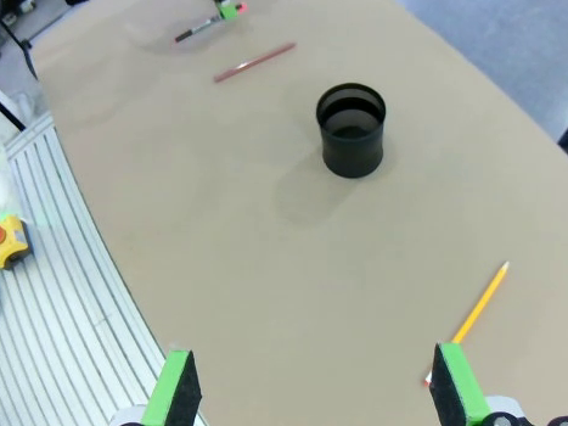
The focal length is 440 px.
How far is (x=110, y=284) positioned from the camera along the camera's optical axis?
73.0cm

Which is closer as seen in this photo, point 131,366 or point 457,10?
point 131,366

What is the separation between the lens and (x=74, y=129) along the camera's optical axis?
699 mm

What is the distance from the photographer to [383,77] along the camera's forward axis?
633 mm

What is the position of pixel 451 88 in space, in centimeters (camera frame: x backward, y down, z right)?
(-60.9, -18.8, 24.7)

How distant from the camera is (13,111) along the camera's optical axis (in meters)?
1.86

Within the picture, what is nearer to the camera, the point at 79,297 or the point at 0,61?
the point at 79,297

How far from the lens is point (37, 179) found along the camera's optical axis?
2.791ft

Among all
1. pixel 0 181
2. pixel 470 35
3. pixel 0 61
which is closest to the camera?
pixel 0 181

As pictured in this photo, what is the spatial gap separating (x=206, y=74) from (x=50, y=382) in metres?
0.60

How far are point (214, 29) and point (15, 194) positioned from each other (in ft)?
1.81

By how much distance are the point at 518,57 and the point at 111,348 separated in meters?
1.95

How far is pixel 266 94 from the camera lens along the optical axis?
65.5cm

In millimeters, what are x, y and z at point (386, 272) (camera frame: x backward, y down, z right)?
(-527, 72, 125)

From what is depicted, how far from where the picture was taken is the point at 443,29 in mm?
1852

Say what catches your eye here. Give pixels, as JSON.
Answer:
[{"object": "pen holder", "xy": [353, 132]}]

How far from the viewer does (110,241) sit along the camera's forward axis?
1.992 feet
